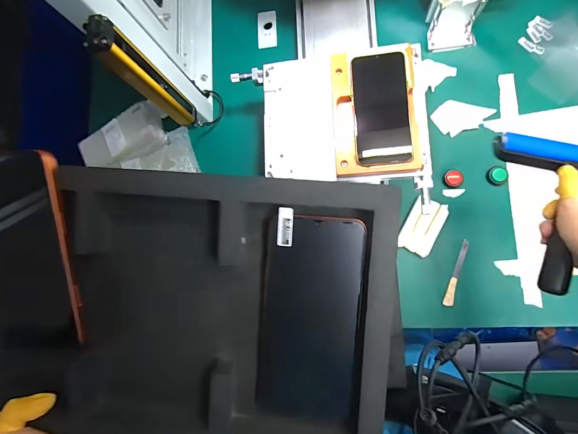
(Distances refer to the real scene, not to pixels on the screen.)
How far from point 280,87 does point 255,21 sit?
9.12 inches

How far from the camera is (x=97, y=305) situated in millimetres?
256

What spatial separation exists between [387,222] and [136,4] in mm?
471

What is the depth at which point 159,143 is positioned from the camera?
593 mm

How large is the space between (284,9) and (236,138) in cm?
27.0

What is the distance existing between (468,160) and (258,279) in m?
0.455

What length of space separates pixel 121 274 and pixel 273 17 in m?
0.573

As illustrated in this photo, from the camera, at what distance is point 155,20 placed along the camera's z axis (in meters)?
0.490

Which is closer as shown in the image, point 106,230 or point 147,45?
point 106,230

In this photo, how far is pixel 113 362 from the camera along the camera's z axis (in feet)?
0.857

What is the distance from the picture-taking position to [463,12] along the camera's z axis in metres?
0.541

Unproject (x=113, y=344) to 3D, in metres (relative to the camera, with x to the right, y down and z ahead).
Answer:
(-0.145, 0.105, 0.261)

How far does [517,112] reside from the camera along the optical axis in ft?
1.738

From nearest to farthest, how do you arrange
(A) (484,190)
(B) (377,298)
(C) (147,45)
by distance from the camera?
(B) (377,298), (C) (147,45), (A) (484,190)

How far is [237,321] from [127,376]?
0.105 meters

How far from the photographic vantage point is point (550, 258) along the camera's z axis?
1.162ft

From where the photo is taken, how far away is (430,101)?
55.2 cm

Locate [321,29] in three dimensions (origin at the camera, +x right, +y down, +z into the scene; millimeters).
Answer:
(54, -310, 517)

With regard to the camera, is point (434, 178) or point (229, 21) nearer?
point (434, 178)

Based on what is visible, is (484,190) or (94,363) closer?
(94,363)

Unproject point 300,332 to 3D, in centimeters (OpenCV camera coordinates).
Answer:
(1.0, 10.1, 27.8)

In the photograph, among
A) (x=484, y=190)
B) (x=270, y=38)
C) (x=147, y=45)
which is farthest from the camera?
(x=270, y=38)

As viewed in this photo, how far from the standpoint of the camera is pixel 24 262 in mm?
309
